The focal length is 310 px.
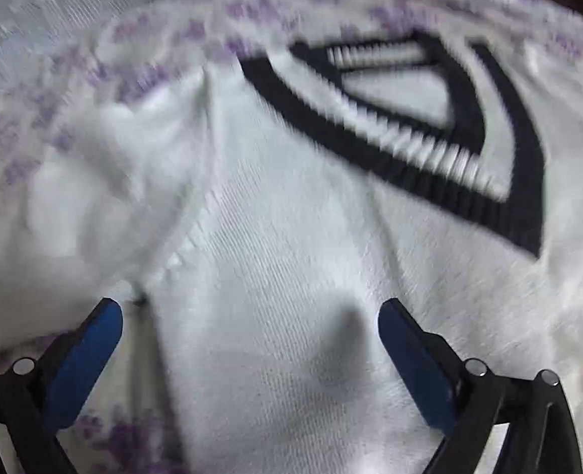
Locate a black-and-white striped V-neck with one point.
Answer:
[429,167]

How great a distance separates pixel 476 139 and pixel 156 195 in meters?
0.18

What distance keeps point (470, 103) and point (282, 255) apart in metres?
0.17

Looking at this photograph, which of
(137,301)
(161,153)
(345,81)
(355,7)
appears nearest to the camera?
(137,301)

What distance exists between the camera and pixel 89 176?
0.15 meters

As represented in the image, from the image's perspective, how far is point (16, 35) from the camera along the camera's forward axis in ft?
1.01

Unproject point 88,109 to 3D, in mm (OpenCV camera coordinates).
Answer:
(-181, -114, 220)

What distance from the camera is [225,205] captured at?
0.14m

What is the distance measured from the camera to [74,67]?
27.2 centimetres

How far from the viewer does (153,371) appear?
106mm

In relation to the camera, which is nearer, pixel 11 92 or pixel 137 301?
pixel 137 301

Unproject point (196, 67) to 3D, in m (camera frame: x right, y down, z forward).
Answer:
(-0.074, -0.138, 0.217)

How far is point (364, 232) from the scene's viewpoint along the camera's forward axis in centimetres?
13.1

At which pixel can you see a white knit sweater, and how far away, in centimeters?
(277,237), 13.0 centimeters

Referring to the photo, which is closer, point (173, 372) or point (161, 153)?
point (173, 372)

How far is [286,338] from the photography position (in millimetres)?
110

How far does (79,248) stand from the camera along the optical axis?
0.14m

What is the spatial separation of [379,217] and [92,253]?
0.14 meters

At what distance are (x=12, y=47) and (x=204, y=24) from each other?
0.47m
